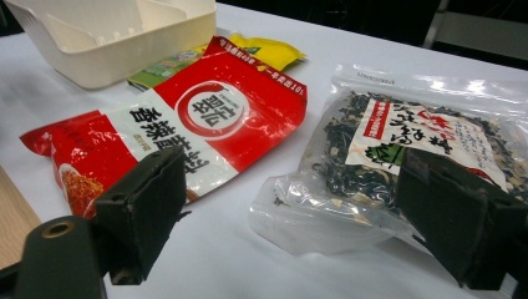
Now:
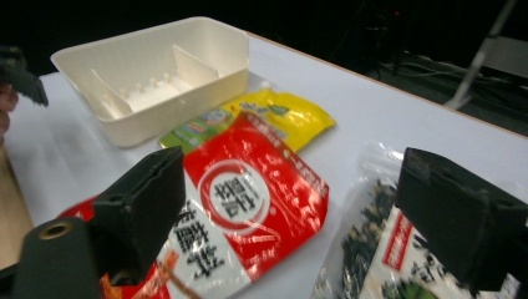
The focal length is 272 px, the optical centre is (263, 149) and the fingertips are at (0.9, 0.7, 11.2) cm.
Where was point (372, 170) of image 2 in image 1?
[346, 85]
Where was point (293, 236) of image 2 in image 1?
[275, 132]
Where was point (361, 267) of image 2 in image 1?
[345, 139]
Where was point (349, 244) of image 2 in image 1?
[331, 128]
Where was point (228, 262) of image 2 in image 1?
[212, 161]
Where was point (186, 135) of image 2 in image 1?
[158, 70]
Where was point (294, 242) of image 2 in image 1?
[276, 137]
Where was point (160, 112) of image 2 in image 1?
[127, 50]
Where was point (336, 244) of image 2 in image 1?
[318, 131]
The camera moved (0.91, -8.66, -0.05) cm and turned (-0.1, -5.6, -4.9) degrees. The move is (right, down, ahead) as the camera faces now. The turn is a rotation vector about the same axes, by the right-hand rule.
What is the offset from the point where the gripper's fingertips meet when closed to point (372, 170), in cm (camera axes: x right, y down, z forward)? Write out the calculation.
Match in image 1: (346, 85)
Lens distortion: small
With the camera's turn undone = (346, 85) rotated by (0.1, 5.6, 4.9) degrees = (382, 91)
Disparity in y = 91 - 170 = -79 px
Pixels from centre = 91 - 149 = -58 px
Depth = (focal length × move down - pixels from centre × move ahead) / disparity = (272 × (-8.66) - (-58) × (-0.05)) / (-79) = (-2355.52 - 2.9) / (-79) = -2358.42 / (-79) = 29.9 cm
Right of the camera = (x - centre x) × depth / focal length = (372 - 263) × 29.9 / 272 = 12.0 cm
Down from the camera = (y - centre y) × depth / focal length = (170 - 149) × 29.9 / 272 = 2.3 cm
From the fingertips = (right, down, depth) - fingertips = (12.0, 2.3, 29.9) - (0.9, 0.7, 11.2) = (11.1, 1.6, 18.7) cm
If I closed now, would that point be between the fingertips? no
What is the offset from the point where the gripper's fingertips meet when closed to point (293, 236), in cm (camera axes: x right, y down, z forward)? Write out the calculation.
Match in image 1: (275, 132)
Lens distortion: small
With the camera's turn undone = (275, 132) rotated by (0.1, 5.6, 4.9) degrees = (303, 134)
Disparity in y = 134 - 236 = -102 px
Pixels from centre = 134 - 149 = -15 px
Depth = (focal length × move down - pixels from centre × move ahead) / disparity = (272 × (-8.66) - (-15) × (-0.05)) / (-102) = (-2355.52 - 0.75) / (-102) = -2356.27 / (-102) = 23.1 cm
Right of the camera = (x - centre x) × depth / focal length = (293 - 263) × 23.1 / 272 = 2.5 cm
Down from the camera = (y - centre y) × depth / focal length = (236 - 149) × 23.1 / 272 = 7.4 cm
From the fingertips = (right, down, depth) - fingertips = (2.5, 7.4, 23.1) - (0.9, 0.7, 11.2) = (1.6, 6.7, 11.9) cm
If I closed now, would that point be between the fingertips? no
